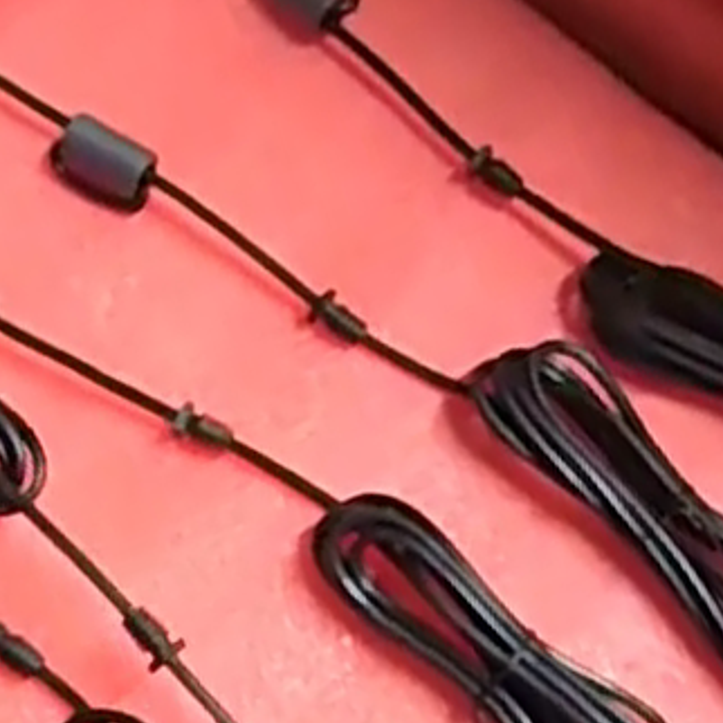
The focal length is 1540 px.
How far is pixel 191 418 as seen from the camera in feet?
1.551

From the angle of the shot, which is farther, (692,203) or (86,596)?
(692,203)

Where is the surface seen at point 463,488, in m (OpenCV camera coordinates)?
(0.032, 0.040, 0.480)

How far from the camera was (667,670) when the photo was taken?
1.525ft

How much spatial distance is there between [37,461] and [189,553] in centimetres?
5.4

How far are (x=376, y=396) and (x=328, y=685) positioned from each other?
3.69 inches

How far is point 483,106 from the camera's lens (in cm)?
54.1

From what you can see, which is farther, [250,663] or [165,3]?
[165,3]

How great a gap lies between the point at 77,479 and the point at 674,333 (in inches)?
7.58

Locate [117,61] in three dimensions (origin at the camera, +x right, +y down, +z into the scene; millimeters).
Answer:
(-81, -100, 522)

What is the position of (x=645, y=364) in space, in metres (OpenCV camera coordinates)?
(0.091, 0.001, 0.496)

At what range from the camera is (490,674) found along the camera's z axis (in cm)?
44.3

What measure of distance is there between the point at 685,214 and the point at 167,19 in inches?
7.35

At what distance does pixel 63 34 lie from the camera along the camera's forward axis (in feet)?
1.723

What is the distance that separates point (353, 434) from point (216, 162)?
10.4 cm

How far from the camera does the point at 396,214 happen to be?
0.513 meters

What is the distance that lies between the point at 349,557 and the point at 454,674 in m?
0.047

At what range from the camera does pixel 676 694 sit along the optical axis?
46.2 centimetres

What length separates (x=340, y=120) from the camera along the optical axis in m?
0.524

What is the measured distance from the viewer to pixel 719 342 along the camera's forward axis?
0.484 metres

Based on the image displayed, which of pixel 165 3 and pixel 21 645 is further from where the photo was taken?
pixel 165 3
